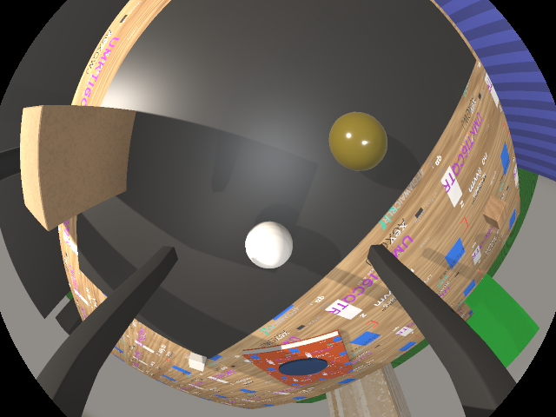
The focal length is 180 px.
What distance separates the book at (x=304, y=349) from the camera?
209 mm.
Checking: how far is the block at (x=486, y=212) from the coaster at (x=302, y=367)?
382 mm.
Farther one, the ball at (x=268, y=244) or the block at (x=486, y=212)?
The block.
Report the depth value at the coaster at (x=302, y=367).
228 mm.
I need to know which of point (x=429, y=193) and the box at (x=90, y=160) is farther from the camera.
Point (x=429, y=193).
